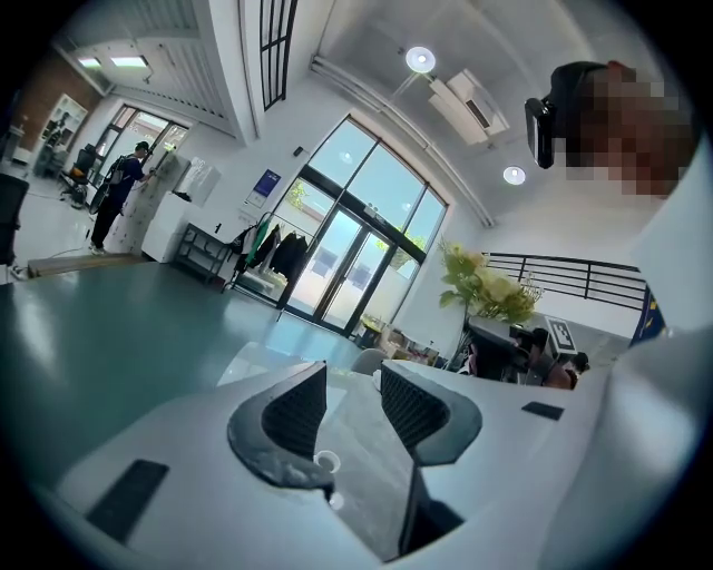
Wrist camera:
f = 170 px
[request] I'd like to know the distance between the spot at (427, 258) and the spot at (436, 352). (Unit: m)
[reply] 2.39
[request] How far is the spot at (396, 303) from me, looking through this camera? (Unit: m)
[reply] 4.10
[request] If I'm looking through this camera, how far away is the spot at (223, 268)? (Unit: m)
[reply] 2.42
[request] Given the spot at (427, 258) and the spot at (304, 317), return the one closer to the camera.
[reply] spot at (304, 317)
